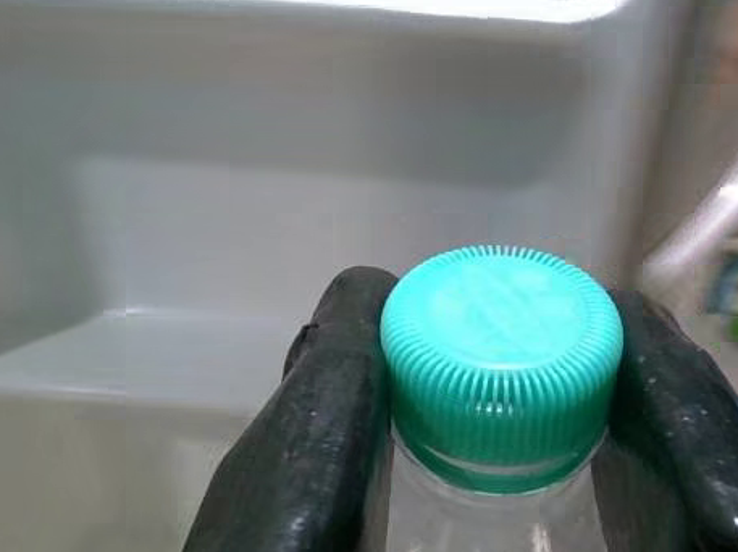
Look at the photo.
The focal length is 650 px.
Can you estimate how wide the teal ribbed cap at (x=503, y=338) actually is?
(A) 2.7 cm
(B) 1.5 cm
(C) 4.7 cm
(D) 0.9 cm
(A) 2.7 cm
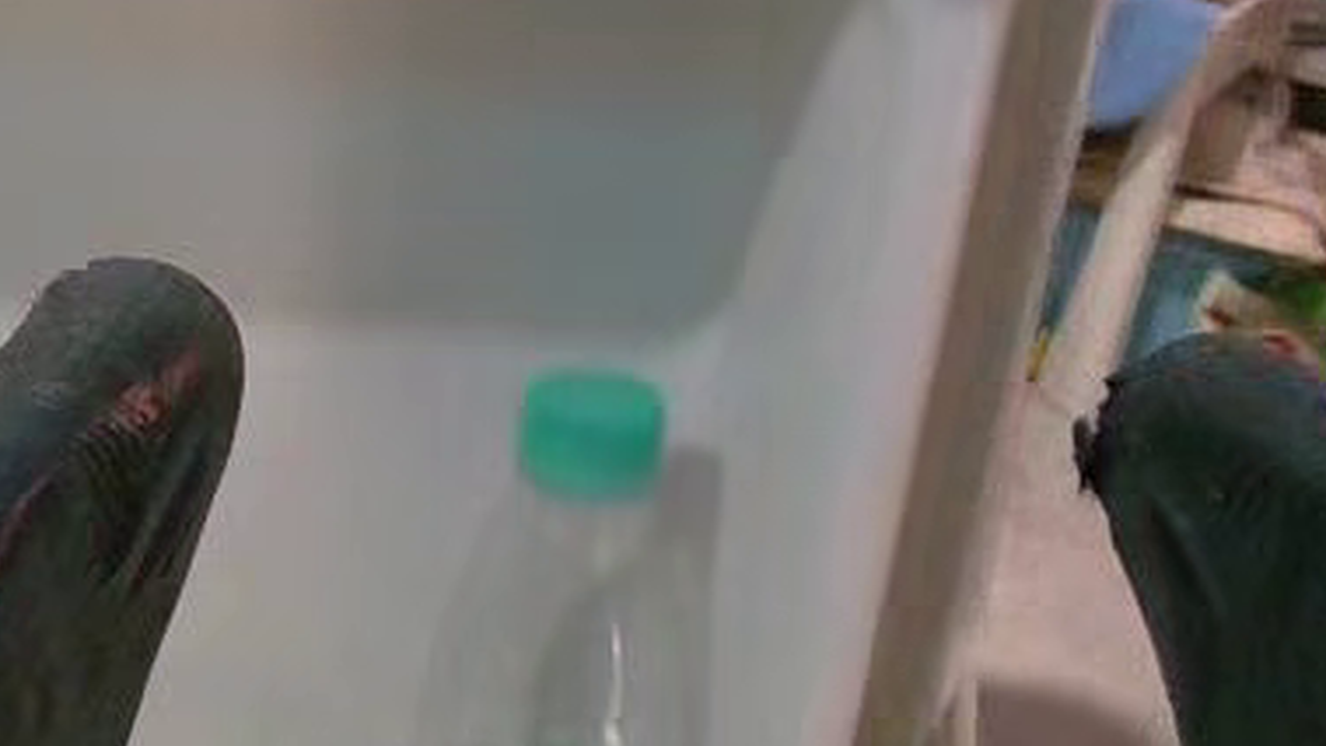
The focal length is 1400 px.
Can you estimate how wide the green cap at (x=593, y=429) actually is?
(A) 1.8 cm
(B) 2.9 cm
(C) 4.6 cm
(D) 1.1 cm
(B) 2.9 cm
